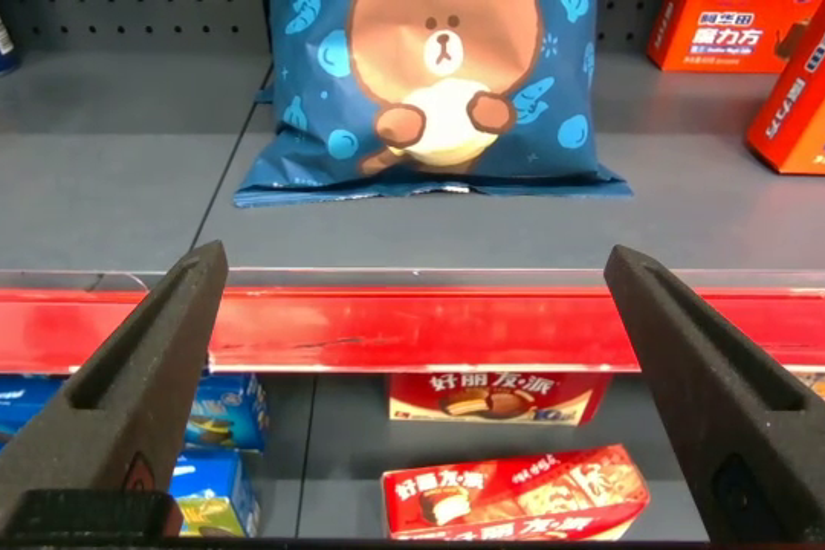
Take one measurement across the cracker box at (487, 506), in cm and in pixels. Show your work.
Physical size ≈ 23.7 cm
Opposite edges: (387, 518), (645, 489)
Apparent size = √((645 - 387)² + (518 - 489)²) = 260 px
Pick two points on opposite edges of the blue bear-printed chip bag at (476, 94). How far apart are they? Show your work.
Physical size ≈ 16.0 cm
Opposite edges: (274, 102), (589, 90)
Apparent size = √((589 - 274)² + (102 - 90)²) = 315 px
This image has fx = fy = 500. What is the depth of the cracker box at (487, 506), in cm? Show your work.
Distance from the camera = focal length · physical size / apparent size = 500 · 23.7 / 260 = 45.6 cm
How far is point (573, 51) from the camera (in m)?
0.238
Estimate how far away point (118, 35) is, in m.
0.440
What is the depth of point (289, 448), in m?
0.588
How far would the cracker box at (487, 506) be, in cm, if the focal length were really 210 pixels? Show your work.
Distance from the camera = focal length · physical size / apparent size = 210 · 23.7 / 260 = 19.1 cm
